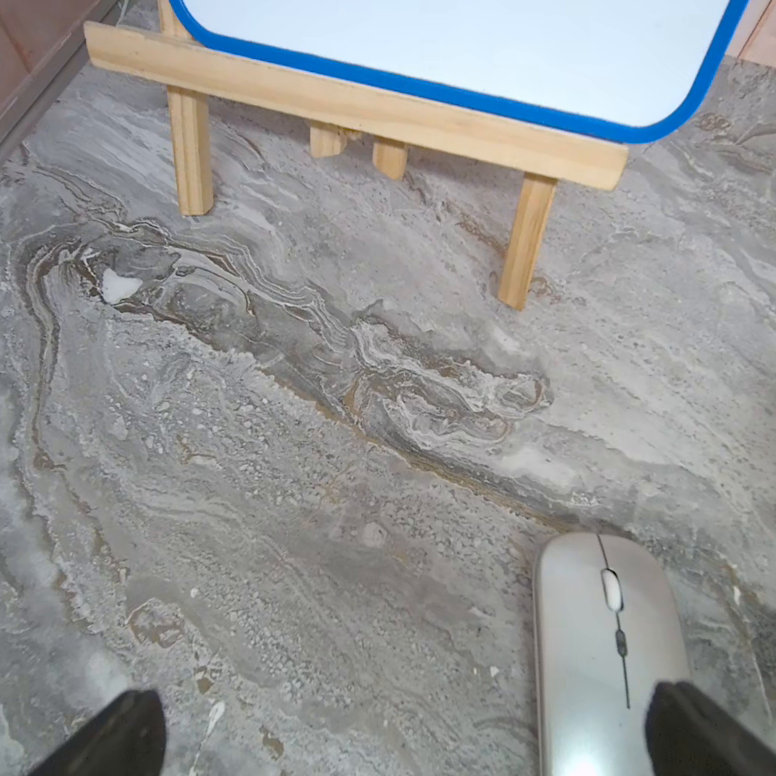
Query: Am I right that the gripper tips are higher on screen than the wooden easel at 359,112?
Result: no
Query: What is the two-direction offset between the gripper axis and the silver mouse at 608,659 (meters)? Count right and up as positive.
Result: 0.072, -0.069
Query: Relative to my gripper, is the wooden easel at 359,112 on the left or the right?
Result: left
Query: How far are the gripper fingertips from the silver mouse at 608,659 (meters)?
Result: 0.119
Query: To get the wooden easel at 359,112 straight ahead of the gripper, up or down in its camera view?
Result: up
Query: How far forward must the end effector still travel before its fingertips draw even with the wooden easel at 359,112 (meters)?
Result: 0.169
